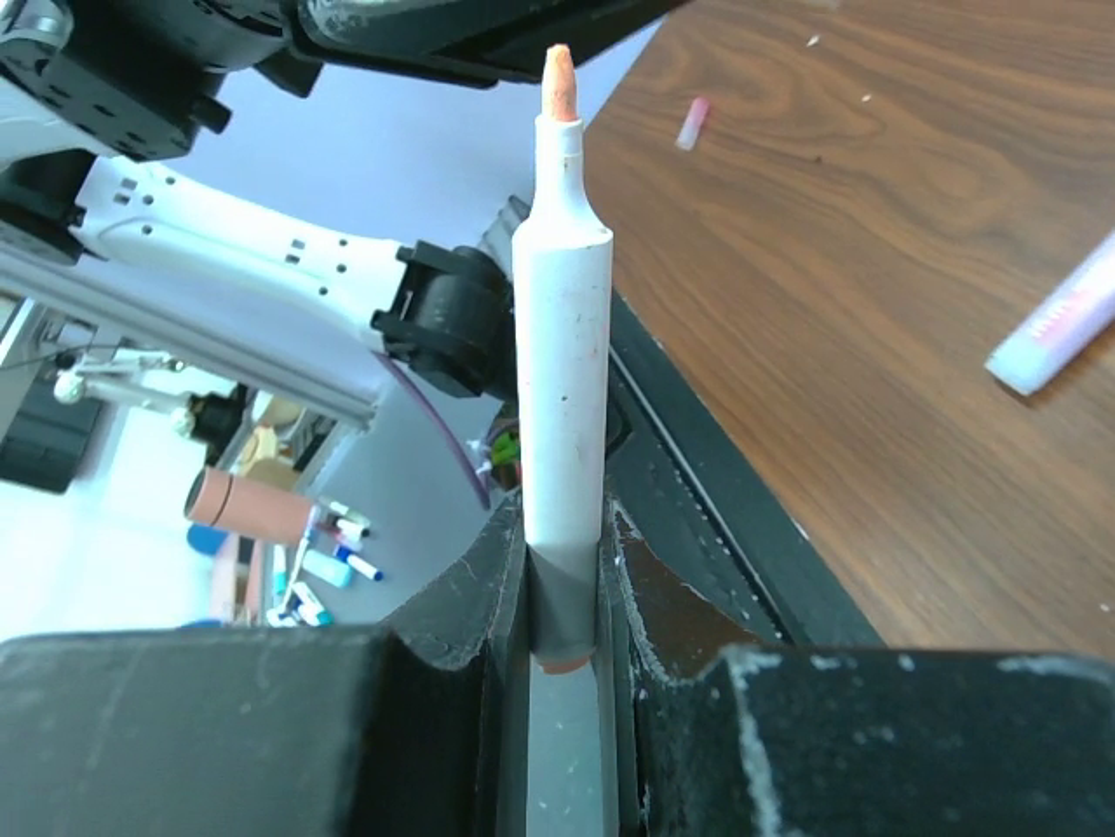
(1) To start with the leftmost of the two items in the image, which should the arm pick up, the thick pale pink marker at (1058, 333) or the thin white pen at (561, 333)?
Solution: The thin white pen
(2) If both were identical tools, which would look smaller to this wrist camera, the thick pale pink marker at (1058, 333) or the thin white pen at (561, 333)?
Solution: The thick pale pink marker
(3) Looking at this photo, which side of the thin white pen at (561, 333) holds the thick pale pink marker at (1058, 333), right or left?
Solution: Right
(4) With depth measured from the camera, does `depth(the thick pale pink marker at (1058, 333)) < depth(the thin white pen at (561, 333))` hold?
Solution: No
